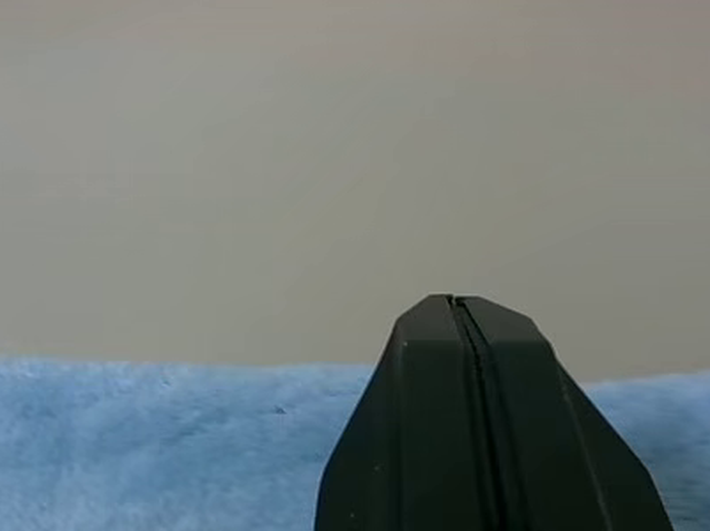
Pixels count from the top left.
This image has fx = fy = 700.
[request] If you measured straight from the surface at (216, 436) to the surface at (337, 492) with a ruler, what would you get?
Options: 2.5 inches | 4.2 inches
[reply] 2.5 inches
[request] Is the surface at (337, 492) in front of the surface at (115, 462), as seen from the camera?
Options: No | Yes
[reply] Yes
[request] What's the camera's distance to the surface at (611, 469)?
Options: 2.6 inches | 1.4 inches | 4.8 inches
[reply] 2.6 inches
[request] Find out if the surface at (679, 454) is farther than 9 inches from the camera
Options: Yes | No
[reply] No
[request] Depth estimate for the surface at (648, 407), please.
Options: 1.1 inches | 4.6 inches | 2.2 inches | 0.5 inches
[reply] 4.6 inches
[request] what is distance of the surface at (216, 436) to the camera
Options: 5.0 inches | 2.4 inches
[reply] 5.0 inches
